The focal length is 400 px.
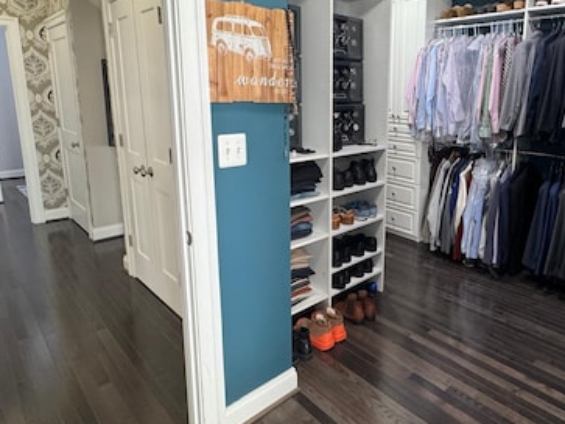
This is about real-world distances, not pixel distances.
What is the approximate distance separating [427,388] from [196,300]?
47.9 inches

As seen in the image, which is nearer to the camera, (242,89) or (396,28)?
(242,89)

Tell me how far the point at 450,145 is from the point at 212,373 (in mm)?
2674

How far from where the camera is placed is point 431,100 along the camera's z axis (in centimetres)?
313

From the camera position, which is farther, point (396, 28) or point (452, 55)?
point (396, 28)

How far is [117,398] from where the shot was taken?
2231 millimetres

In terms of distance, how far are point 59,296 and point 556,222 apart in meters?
3.51

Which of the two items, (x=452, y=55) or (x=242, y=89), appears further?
(x=452, y=55)

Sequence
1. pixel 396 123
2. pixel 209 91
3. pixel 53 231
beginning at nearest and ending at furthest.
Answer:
pixel 209 91 < pixel 396 123 < pixel 53 231

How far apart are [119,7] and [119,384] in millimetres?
2313

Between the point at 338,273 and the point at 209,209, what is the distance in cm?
132

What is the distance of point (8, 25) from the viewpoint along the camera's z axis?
439cm

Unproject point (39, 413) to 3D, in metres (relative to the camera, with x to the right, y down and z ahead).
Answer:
(-1.03, 0.88, 2.20)

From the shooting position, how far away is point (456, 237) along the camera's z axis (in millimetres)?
3187

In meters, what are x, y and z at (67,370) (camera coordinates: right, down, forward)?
(-1.05, 0.79, 2.47)

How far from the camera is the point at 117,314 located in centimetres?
299

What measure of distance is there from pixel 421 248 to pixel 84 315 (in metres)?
2.60

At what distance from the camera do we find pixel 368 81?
8.55 feet

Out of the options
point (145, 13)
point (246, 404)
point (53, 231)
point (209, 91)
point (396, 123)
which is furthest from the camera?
point (53, 231)

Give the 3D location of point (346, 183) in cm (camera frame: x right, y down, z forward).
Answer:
(43, -20, 259)

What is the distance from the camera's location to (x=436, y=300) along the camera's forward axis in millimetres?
2797

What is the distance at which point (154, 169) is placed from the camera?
2861 millimetres

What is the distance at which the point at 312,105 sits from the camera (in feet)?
7.66
